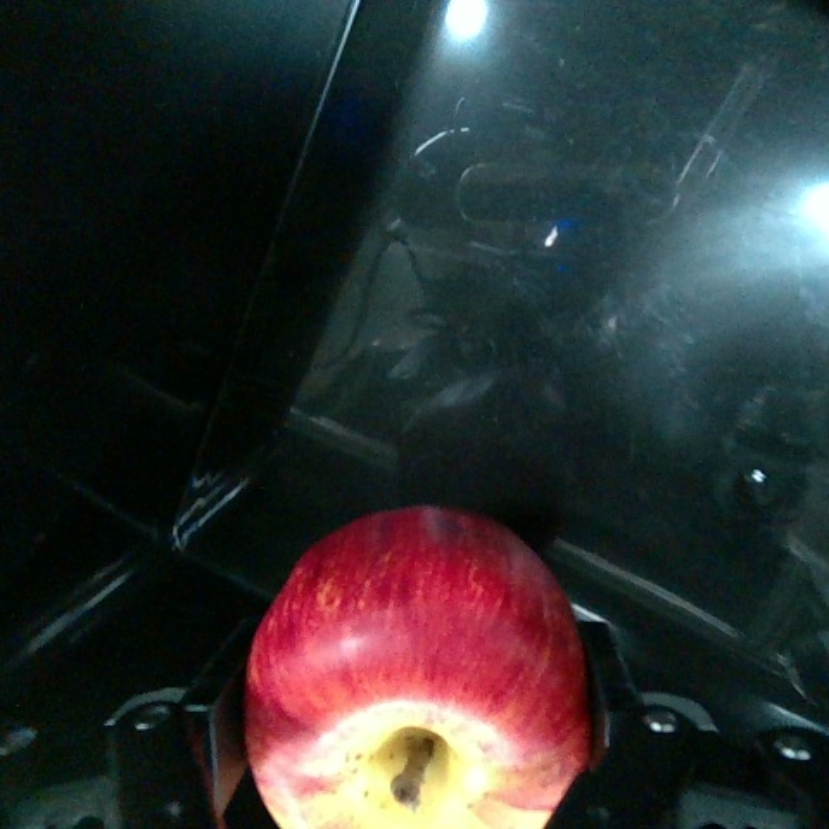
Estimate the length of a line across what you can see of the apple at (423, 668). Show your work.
True size ≈ 6.5 cm
Endpoints: (247, 668), (586, 668)
Size in pixels = 586 − 247 = 339 px
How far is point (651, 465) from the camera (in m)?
0.18
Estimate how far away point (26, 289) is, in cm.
10.7
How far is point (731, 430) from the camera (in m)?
0.18
